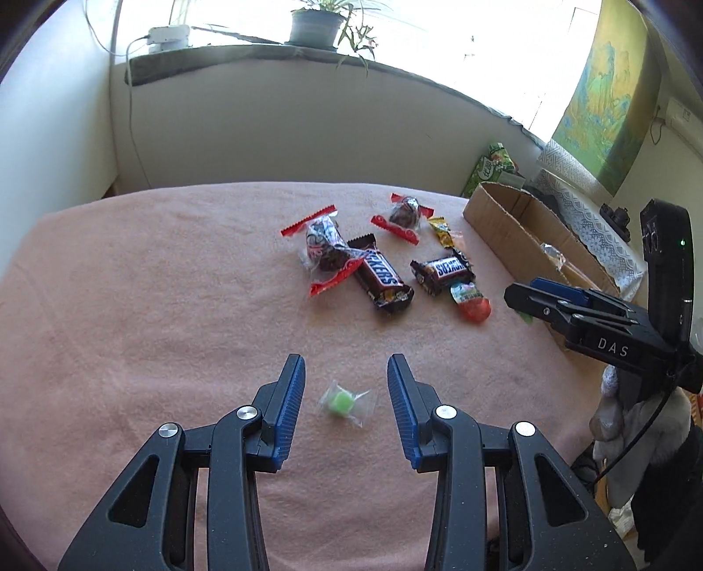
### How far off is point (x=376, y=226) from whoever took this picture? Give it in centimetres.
29.5 centimeters.

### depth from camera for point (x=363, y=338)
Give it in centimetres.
19.8 centimeters.

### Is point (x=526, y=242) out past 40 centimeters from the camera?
No.

